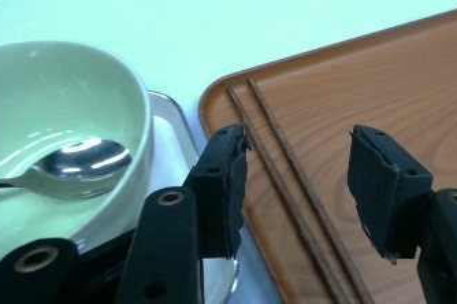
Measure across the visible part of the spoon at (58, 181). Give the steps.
Physical size ≈ 2.5 cm
Endpoints: (49, 154), (64, 197)
Size in the image = sqrt((64 - 49)^2 + (197 - 154)^2) = 46 px
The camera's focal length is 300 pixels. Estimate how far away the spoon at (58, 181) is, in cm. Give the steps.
Distance from the camera = focal length * physical size / size in the image = 300 * 2.5 / 46 = 16.3 cm
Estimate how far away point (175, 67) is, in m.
0.236
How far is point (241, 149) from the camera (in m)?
0.097
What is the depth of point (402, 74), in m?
0.249
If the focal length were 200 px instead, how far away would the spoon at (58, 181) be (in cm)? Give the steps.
Distance from the camera = focal length * physical size / size in the image = 200 * 2.5 / 46 = 10.9 cm
